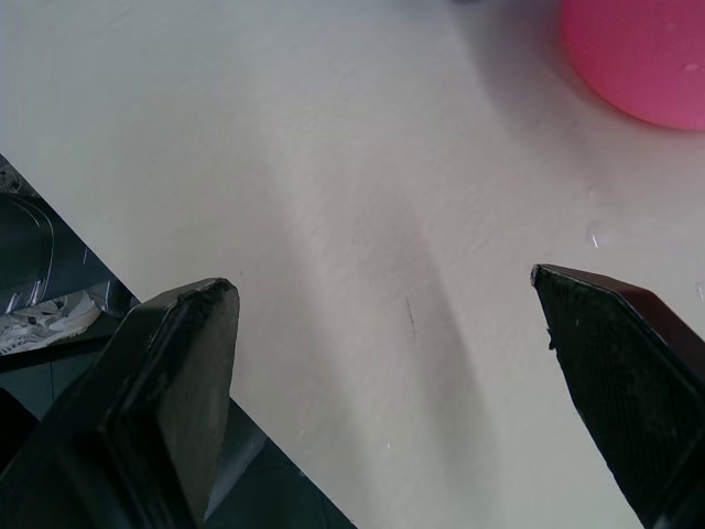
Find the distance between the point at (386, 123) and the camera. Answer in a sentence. Its depth is about 17.1 centimetres.
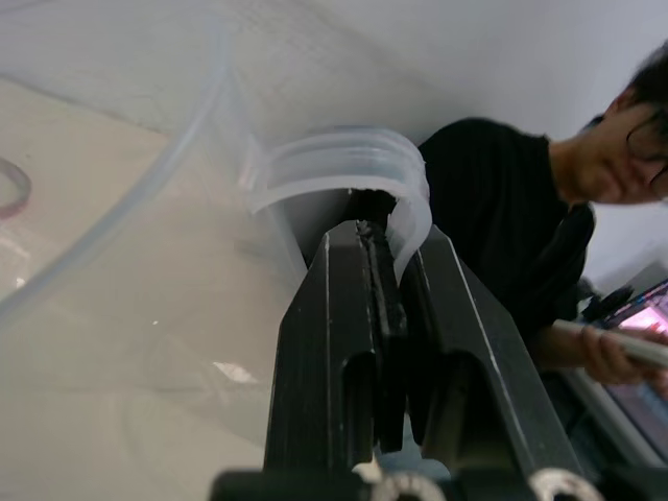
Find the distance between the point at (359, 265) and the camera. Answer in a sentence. Its depth is about 6.7 centimetres.
